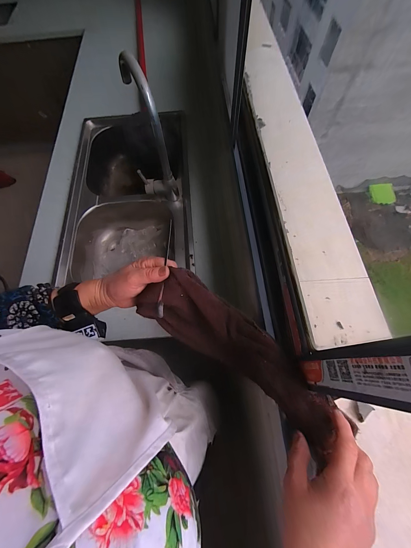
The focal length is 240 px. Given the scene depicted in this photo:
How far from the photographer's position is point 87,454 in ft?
0.55

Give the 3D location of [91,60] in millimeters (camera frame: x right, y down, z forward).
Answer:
(-404, -756, 791)

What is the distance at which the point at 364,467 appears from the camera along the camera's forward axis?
27.8 cm

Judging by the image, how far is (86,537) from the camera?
0.481 feet

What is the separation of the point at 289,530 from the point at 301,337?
20.5 centimetres

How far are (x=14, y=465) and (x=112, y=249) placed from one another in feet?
2.56

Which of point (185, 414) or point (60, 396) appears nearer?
point (60, 396)

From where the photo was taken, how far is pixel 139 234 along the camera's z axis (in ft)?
2.52

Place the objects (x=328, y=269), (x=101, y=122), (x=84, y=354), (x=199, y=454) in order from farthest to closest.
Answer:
1. (x=101, y=122)
2. (x=328, y=269)
3. (x=199, y=454)
4. (x=84, y=354)

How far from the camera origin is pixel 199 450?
39.8cm

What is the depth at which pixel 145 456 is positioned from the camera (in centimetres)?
18.6

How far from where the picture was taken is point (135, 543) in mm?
155

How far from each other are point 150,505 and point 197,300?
22.1cm

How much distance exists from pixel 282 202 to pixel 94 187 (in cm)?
83.5

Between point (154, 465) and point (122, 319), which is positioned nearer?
point (154, 465)

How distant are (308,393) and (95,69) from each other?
45.18 inches

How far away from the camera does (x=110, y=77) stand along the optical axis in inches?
32.60

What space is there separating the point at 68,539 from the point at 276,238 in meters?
0.42

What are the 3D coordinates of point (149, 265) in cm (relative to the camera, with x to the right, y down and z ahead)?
(-8.3, -1.4, 35.0)

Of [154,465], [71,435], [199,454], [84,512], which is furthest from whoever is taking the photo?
[199,454]

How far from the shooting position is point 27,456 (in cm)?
15.3

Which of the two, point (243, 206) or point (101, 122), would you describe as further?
point (101, 122)

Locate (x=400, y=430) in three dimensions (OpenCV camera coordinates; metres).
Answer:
(0.281, 0.223, 0.362)
